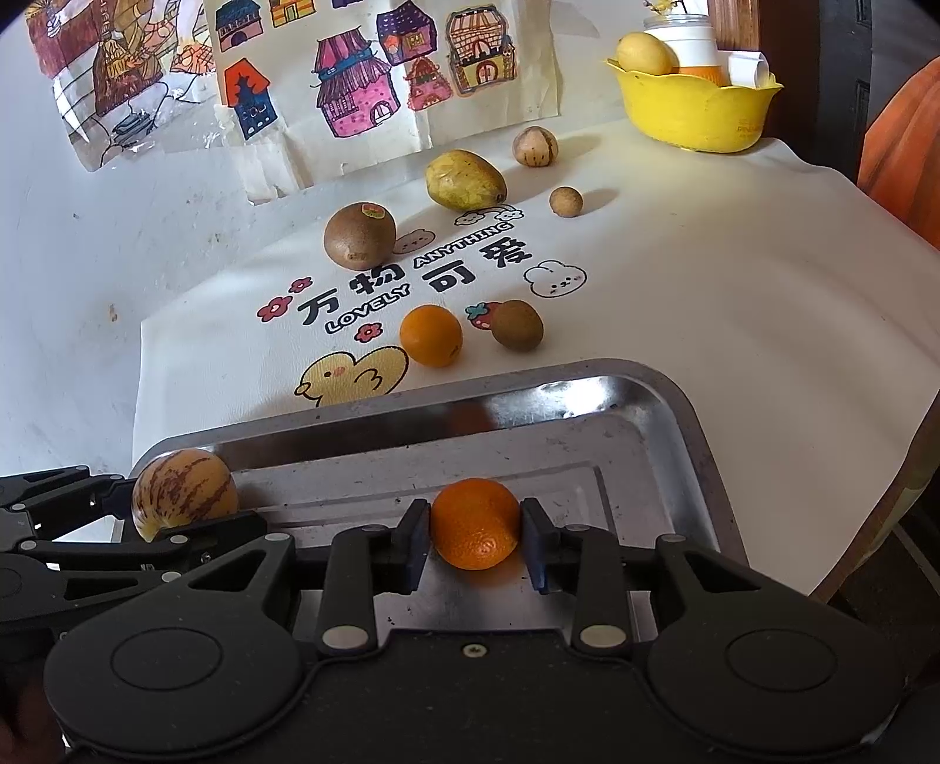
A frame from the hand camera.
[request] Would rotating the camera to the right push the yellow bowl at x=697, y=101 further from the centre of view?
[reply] no
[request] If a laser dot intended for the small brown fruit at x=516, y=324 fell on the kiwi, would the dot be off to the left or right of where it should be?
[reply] left
